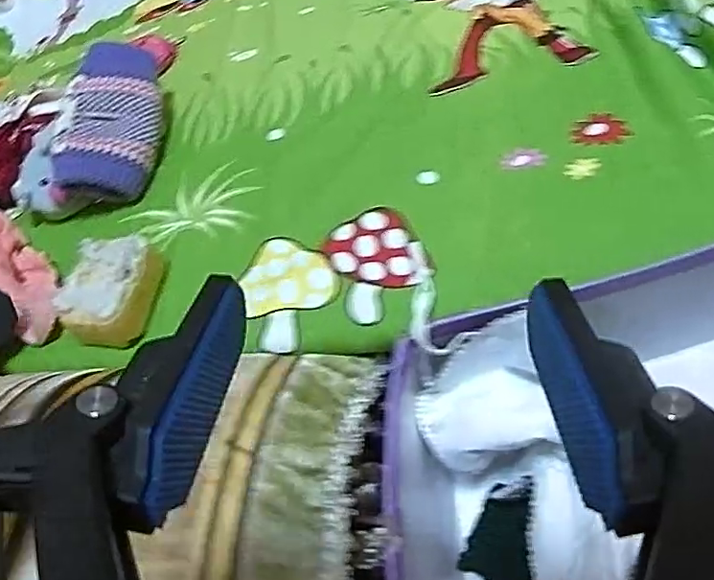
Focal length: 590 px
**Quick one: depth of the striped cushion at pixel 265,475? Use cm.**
21.9

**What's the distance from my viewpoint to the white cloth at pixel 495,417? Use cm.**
28.2

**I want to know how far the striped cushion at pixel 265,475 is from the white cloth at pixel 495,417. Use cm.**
11.9

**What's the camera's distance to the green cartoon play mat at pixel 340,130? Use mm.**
382

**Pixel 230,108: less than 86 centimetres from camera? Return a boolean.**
True

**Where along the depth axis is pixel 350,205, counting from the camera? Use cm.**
34.3

